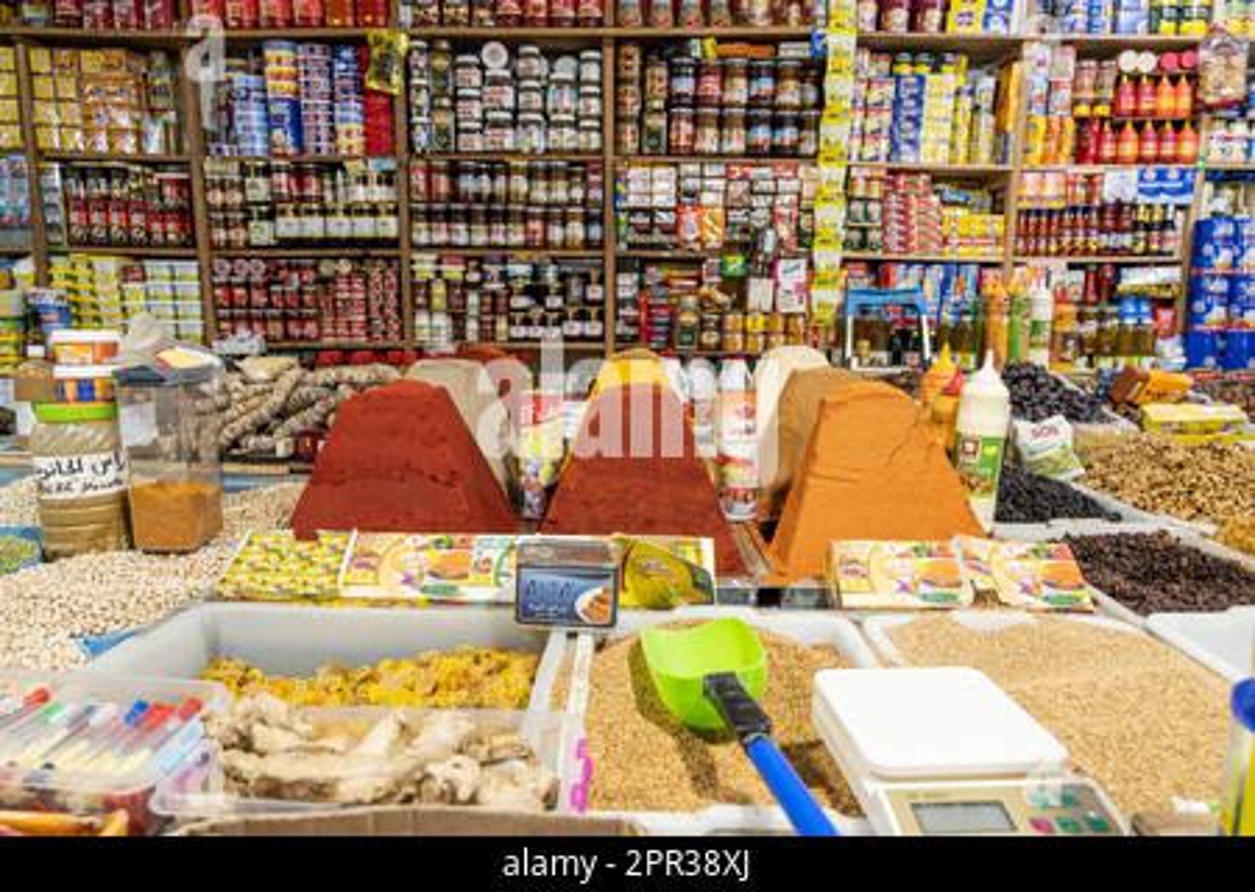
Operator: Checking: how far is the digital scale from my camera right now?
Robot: 83.8 centimeters.
